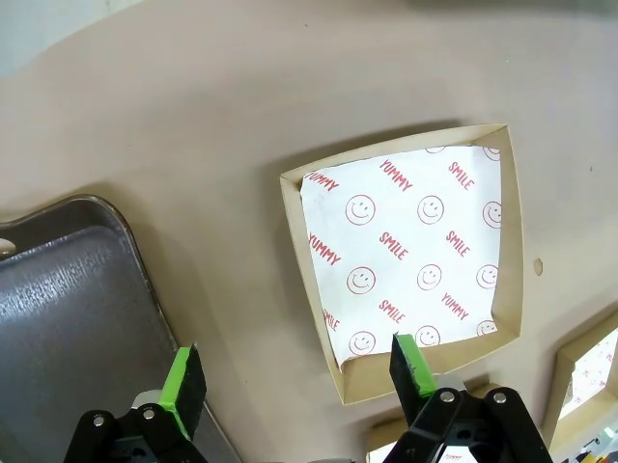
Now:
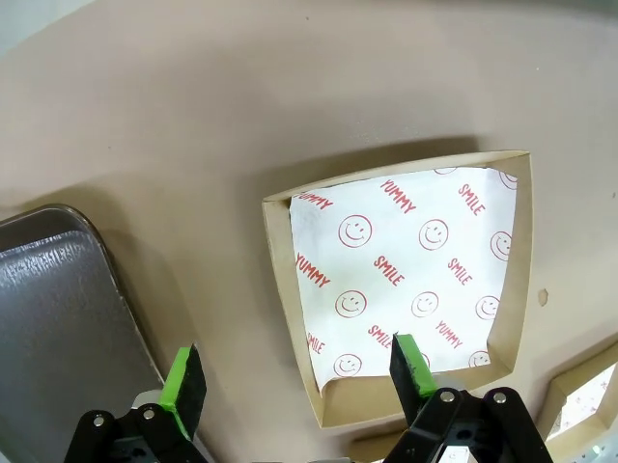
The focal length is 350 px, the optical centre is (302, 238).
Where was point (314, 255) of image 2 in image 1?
[325, 234]
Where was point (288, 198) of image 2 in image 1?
[299, 179]
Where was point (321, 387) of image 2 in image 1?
[339, 364]
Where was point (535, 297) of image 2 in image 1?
[531, 266]
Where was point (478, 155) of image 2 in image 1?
[462, 131]
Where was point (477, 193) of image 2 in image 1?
[465, 169]
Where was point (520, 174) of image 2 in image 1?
[501, 145]
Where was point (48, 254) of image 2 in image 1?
[70, 250]
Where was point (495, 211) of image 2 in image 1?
[484, 184]
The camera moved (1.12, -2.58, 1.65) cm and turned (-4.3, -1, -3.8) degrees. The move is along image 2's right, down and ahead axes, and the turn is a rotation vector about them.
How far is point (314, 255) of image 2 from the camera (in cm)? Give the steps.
Match in image 1: (325, 234)
Lens distortion: small
Without the rotation = (325, 234) rotated by (4.3, 1, 3.8) degrees = (332, 209)
Shift in y = 209 - 255 = -46 px
Pixels from centre = 209 - 238 = -29 px
Depth = (focal length * move down - pixels from centre * move ahead) / shift = (350 * (-2.58) - (-29) * 1.65) / (-46) = (-903 - (-47.85)) / (-46) = -855.15 / (-46) = 18.6 cm
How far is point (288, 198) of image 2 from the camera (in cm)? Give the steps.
Match in image 1: (299, 179)
Lens distortion: small
Without the rotation = (299, 179) rotated by (4.3, 1, 3.8) degrees = (310, 152)
Shift in y = 152 - 198 = -46 px
Pixels from centre = 152 - 238 = -86 px
Depth = (focal length * move down - pixels from centre * move ahead) / shift = (350 * (-2.58) - (-86) * 1.65) / (-46) = (-903 - (-141.9)) / (-46) = -761.1 / (-46) = 16.5 cm
